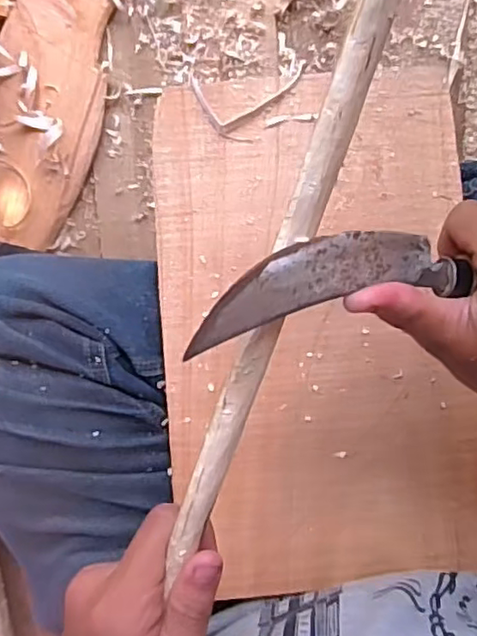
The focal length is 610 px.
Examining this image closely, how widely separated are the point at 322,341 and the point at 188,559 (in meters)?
0.17

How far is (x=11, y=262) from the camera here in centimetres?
41.0

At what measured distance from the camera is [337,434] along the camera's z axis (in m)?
0.38

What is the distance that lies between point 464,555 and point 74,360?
267 mm

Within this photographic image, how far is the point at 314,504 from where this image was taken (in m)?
0.37

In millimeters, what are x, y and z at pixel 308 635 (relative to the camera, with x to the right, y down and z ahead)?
(38, 166, 315)

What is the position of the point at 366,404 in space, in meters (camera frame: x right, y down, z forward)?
(0.083, 0.055, 0.378)

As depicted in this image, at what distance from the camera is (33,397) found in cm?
37.8

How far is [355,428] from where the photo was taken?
37.7 cm

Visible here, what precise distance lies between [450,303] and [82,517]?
28.2cm

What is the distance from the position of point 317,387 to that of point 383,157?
6.11 inches

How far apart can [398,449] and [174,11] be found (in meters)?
0.42

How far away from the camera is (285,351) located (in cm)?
38.2

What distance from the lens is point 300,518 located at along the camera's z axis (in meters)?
0.37

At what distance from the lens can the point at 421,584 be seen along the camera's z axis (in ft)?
1.11

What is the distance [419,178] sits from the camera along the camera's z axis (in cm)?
38.8

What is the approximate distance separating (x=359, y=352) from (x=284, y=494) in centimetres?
10.0

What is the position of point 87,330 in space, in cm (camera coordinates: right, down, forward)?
(-8.9, 0.8, 38.2)
